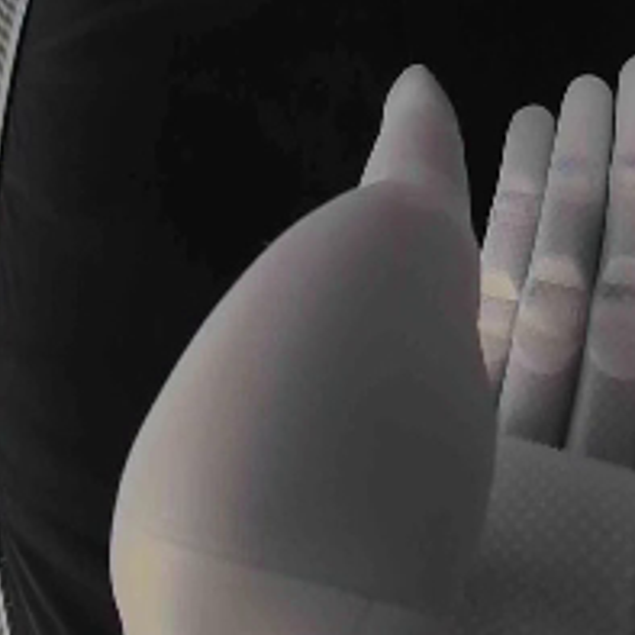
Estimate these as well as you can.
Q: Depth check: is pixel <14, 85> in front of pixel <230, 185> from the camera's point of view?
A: Nope
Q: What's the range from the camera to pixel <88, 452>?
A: Around 89.5 cm
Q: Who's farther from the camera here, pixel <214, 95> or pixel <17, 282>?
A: Pixel <17, 282>
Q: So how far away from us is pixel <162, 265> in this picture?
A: Around 78.8 cm
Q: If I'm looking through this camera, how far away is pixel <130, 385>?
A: Around 82.7 cm
